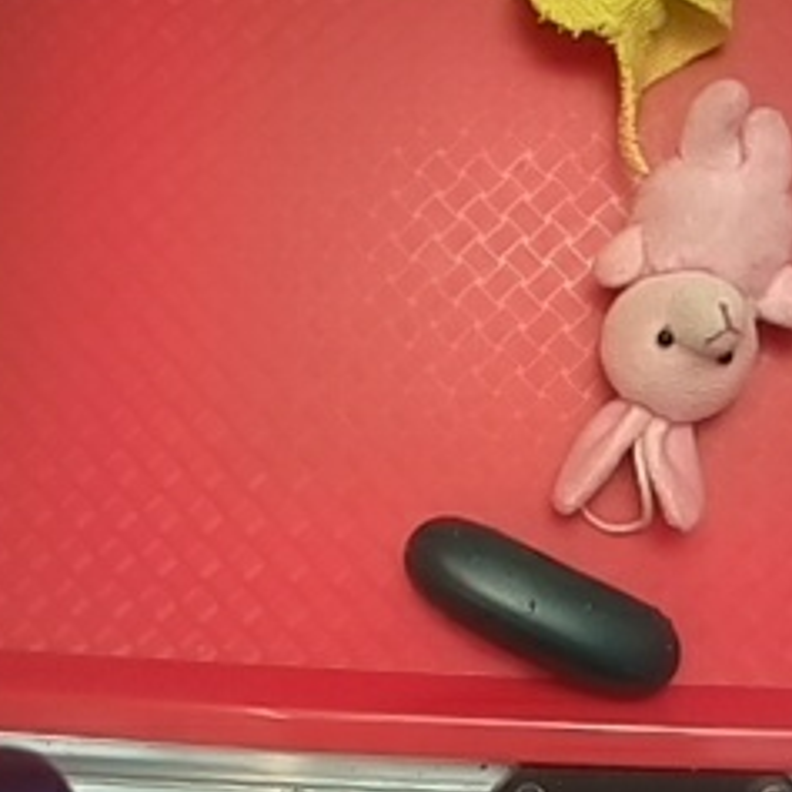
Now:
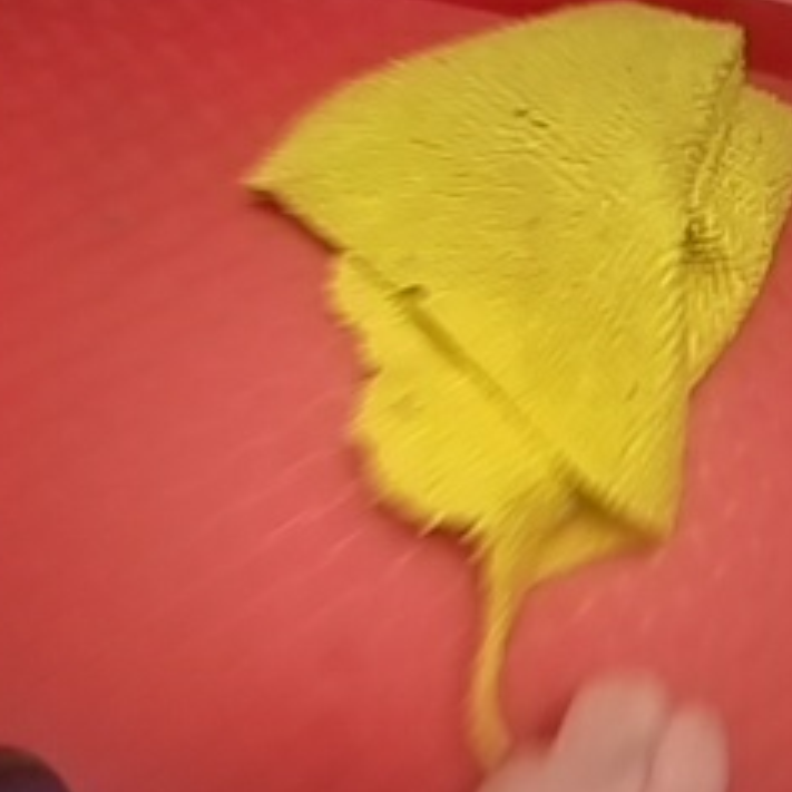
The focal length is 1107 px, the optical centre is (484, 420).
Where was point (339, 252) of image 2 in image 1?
out of view
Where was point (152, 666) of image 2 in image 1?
[399, 191]
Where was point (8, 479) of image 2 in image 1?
[278, 90]
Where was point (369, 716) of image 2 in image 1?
[549, 198]
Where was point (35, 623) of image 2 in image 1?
[315, 177]
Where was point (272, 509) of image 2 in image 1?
[459, 78]
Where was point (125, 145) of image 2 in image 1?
out of view
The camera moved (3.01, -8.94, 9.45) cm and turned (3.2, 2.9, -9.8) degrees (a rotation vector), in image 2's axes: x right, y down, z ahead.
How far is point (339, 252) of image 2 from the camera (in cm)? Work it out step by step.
Match in image 1: out of view, so can't triangulate
Depth: about 20.3 cm
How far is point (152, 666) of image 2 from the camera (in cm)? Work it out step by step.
Match in image 1: (399, 191)
Lens distortion: small
Corrected for the turn = (399, 191) rotated by (-3.2, -2.9, 9.8) degrees = (379, 238)
Shift in y = 238 - 666 = -428 px
Pixels from centre = 238 - 420 = -182 px
Depth = (focal length * move down - pixels from centre * move ahead) / shift = (1107 * (-8.94) - (-182) * 9.45) / (-428) = (-9896.58 - (-1719.9)) / (-428) = -8176.68 / (-428) = 19.1 cm
